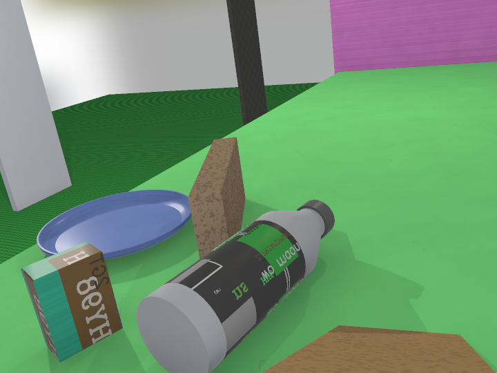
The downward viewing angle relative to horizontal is 20 degrees.
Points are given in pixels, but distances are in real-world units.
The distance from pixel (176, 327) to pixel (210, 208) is 0.11 m.
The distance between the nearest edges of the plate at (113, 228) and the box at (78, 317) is 0.07 m.
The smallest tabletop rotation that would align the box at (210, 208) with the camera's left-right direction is 87 degrees.
